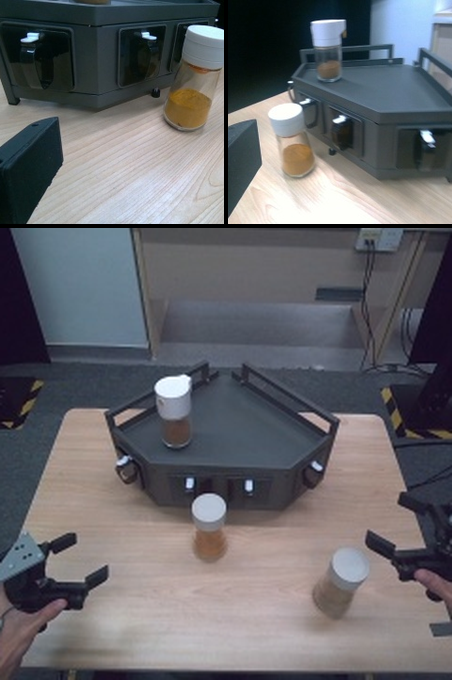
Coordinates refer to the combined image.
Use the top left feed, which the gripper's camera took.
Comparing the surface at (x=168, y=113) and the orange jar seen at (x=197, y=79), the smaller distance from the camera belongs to the orange jar seen at (x=197, y=79).
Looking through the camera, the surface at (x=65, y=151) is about 10 inches away.
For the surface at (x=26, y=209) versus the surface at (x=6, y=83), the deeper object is the surface at (x=6, y=83).
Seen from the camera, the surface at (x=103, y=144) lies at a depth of 11 inches.
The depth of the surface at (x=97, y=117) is 13 inches.
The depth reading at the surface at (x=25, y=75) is 10 inches.
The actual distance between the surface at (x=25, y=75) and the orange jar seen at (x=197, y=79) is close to 8 inches.
